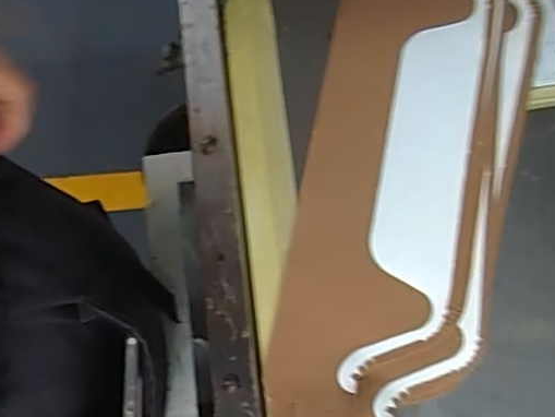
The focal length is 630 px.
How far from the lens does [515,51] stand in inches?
19.89

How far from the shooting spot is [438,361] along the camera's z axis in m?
0.427

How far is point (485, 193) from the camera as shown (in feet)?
1.550

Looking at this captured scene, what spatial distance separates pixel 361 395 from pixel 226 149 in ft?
0.706

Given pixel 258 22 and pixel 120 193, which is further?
pixel 120 193

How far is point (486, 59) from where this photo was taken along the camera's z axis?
1.663 ft

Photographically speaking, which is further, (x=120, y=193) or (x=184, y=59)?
(x=120, y=193)

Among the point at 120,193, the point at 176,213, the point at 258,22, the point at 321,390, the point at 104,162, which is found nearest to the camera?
the point at 321,390

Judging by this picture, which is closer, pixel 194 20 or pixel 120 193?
pixel 194 20

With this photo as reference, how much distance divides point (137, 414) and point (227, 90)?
0.834 feet

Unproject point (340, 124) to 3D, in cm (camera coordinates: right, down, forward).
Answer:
(5.0, -6.4, 49.5)

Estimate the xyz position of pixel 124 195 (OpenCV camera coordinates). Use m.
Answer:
(-0.340, -0.025, 1.453)

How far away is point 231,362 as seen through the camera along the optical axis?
438 millimetres

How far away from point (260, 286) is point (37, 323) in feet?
0.493

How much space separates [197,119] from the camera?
0.513 metres

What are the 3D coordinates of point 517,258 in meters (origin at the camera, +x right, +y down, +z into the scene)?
(0.181, 0.037, 0.462)

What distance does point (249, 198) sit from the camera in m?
0.482

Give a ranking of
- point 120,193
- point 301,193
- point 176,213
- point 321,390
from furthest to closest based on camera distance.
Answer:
point 120,193, point 176,213, point 301,193, point 321,390

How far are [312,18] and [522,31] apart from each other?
6.78 inches

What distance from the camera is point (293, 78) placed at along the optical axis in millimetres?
517

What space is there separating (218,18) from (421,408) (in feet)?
1.137

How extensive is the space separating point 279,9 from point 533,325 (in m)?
0.329

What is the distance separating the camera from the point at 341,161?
49.0cm
